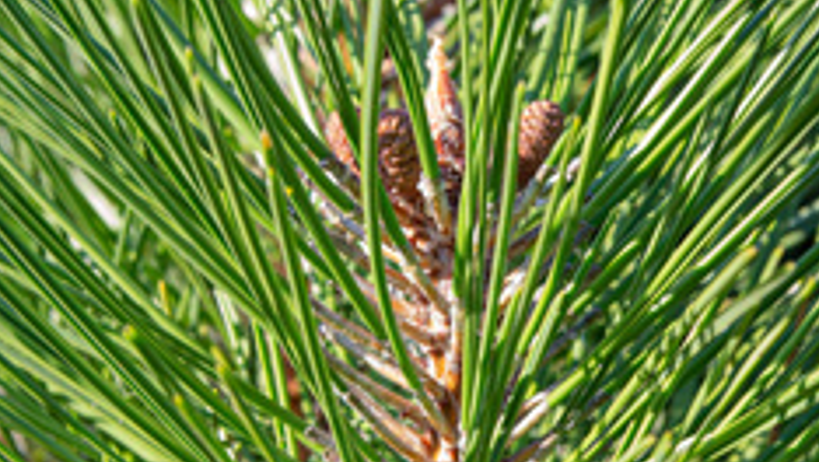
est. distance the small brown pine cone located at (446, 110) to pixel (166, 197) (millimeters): 66
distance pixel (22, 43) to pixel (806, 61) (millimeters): 118
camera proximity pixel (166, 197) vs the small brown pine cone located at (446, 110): pixel (166, 197)
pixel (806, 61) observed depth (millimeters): 310
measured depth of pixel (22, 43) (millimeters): 315
